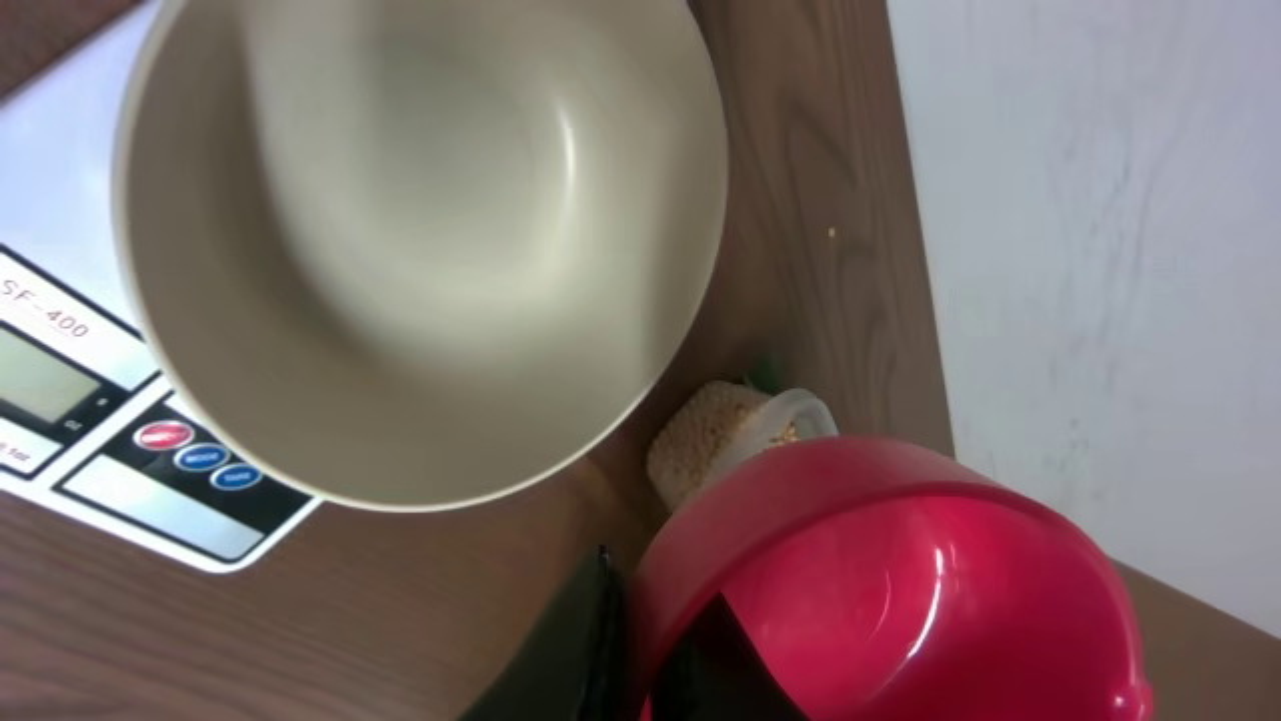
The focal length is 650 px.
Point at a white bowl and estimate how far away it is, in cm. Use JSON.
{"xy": [421, 171], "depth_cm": 21.9}
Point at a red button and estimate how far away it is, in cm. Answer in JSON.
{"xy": [167, 433], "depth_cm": 21.4}
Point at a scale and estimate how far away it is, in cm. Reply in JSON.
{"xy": [113, 457], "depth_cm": 20.8}
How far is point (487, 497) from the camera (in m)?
0.202
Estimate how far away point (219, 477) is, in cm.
23.0
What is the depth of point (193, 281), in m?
0.146
